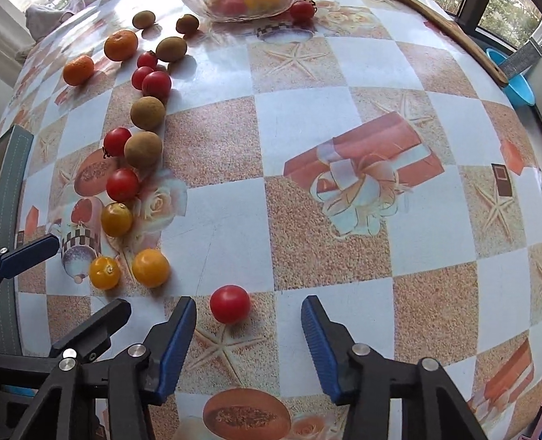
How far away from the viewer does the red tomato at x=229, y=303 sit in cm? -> Around 11.4 centimetres.
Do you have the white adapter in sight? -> No.
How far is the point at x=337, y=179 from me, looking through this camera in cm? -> Close to 13.6 centimetres.
